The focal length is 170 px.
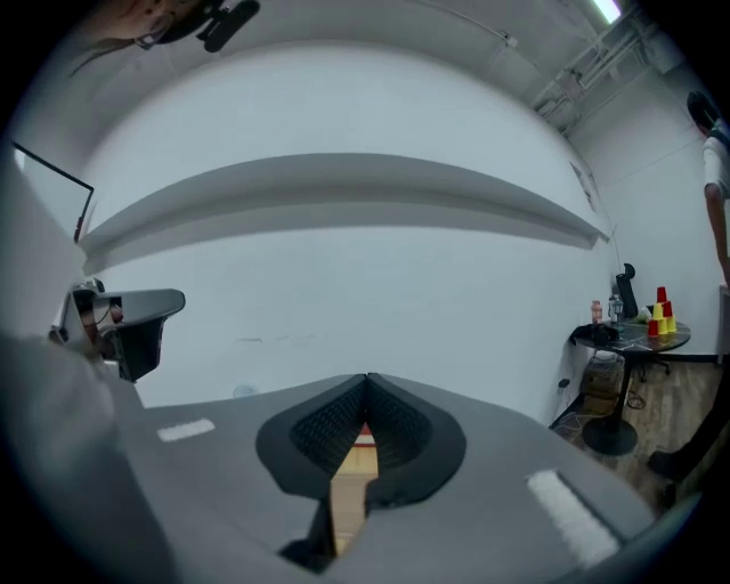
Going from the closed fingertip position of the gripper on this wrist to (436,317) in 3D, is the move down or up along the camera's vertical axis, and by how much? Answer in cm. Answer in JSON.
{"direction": "down", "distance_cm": 4.0}

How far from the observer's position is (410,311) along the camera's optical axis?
20.82 inches

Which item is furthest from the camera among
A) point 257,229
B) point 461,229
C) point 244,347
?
point 461,229

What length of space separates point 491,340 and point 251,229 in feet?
3.076

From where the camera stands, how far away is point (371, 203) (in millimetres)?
546

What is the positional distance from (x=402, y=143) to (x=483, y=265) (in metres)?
0.520

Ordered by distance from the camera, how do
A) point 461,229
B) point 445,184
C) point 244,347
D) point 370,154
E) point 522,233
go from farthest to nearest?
point 522,233 → point 461,229 → point 445,184 → point 244,347 → point 370,154

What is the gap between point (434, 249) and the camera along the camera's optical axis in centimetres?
56.7

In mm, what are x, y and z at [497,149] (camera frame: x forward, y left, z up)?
(503, -552, 594)

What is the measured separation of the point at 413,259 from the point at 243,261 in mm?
540

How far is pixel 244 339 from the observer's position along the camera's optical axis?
43.8 cm

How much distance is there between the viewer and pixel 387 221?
549 mm

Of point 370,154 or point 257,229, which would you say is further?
point 257,229

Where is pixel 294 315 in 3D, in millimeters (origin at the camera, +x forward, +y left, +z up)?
(473, 211, -75)

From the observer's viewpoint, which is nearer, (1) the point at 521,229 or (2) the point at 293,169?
(2) the point at 293,169

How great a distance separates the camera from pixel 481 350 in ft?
1.832

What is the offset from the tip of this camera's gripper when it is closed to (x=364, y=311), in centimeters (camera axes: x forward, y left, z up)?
(40.1, 0.3, -1.3)

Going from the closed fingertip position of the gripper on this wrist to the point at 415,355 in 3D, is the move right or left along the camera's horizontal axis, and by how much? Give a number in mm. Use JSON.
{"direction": "right", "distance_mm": 159}

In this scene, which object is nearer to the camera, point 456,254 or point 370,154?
point 370,154

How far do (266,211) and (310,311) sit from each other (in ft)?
1.180

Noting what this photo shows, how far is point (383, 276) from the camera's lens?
52.7 cm

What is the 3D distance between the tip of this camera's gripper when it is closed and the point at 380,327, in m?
0.410

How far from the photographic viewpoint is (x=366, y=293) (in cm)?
51.4

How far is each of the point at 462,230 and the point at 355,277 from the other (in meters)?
0.454

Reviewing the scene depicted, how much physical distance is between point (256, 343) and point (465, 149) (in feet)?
3.085

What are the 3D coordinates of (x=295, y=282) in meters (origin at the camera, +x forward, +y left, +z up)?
(0.483, 0.211, 0.022)

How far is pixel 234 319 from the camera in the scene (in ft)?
1.435
